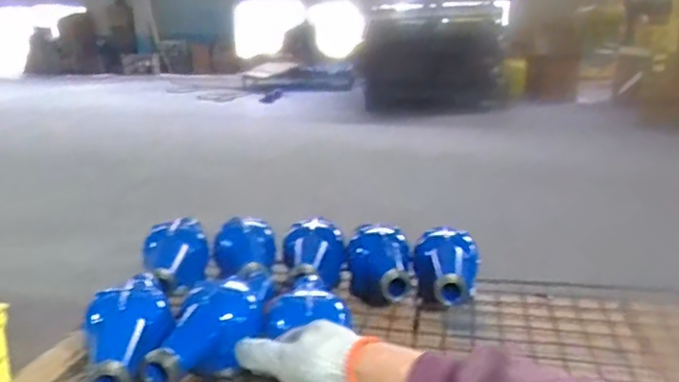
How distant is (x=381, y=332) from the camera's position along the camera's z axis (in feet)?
2.52

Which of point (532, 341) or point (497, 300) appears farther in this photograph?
point (497, 300)

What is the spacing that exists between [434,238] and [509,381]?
18.97 inches

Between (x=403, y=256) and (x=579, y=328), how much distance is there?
0.24m

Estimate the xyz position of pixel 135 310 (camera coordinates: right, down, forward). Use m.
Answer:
(-0.216, 0.127, 0.652)

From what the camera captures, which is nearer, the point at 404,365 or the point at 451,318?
the point at 404,365

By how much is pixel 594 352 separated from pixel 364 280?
300 mm

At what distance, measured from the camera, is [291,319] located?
2.136 ft

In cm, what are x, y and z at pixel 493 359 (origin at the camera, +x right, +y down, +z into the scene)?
(9.6, 10.5, 38.4)

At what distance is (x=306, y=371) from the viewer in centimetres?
47.5

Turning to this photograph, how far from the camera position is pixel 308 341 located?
19.40 inches

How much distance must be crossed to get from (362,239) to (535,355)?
273 millimetres

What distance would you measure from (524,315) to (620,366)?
137 millimetres

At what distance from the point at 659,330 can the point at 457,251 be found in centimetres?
26.0

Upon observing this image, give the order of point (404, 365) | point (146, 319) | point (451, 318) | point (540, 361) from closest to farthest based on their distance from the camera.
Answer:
point (404, 365), point (146, 319), point (540, 361), point (451, 318)

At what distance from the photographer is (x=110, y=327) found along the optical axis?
630 mm

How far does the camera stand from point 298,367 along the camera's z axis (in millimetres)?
480

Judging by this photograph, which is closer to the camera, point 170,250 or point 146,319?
point 146,319

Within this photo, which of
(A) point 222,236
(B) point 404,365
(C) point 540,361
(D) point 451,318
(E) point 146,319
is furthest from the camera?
(A) point 222,236

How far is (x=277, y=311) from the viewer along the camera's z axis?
2.188ft

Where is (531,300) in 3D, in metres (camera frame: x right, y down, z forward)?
(0.262, 0.149, 0.838)

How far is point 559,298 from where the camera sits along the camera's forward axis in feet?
2.79

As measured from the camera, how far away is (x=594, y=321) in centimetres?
78.5
